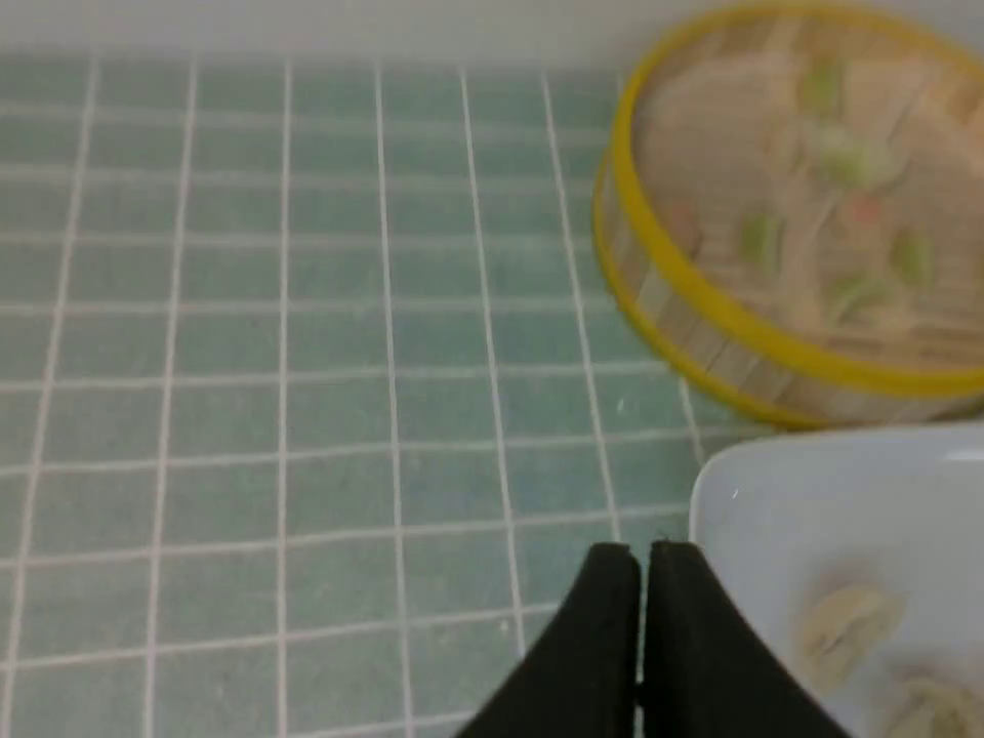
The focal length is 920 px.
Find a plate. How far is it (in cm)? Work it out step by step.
Pixel: (921, 510)
Edge pixels: (961, 424), (961, 684)
Size in the image = 684 - 424 = 260 px
True size ≈ 12.1 cm
Depth = focal length · true size / size in the image = 920 · 12.1 / 260 = 42.8 cm
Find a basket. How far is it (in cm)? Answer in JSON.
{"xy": [849, 247], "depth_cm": 47.3}
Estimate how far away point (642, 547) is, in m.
0.414
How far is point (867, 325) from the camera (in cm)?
45.5
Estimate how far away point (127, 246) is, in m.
0.432
